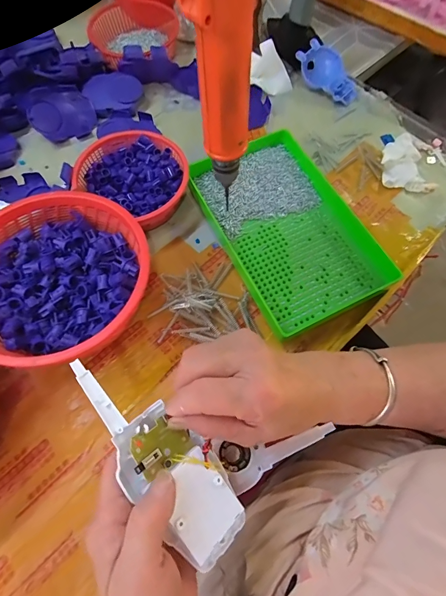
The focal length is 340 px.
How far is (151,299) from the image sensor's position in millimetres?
381

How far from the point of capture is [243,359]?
224 millimetres

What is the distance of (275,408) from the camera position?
22.0 cm

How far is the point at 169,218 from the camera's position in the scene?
0.418 meters

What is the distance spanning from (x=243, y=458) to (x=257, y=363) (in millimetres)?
118

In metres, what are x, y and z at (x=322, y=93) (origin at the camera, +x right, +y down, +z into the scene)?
(0.150, -0.308, 0.510)

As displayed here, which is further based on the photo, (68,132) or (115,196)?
(68,132)

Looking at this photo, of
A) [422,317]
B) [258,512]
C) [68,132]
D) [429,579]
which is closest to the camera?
[429,579]

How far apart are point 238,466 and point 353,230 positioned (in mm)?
279

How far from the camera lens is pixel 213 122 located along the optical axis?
237 mm

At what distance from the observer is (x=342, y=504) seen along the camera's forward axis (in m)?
0.272

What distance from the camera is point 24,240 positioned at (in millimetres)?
359

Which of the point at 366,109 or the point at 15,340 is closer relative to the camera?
the point at 15,340

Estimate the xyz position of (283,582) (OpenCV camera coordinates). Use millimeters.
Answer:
(48, 226, 269)

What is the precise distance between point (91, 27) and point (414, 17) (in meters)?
0.539

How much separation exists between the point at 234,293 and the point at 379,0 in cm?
62.4

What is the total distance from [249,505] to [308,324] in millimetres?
188

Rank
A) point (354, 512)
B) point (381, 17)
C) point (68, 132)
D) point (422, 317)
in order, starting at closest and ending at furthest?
point (354, 512) < point (68, 132) < point (381, 17) < point (422, 317)

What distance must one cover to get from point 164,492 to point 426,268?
1208 mm

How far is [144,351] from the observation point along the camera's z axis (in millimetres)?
365

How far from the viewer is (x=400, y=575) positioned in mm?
185

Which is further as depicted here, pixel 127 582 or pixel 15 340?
pixel 15 340

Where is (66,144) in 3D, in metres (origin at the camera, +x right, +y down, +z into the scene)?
(-0.221, -0.216, 0.480)
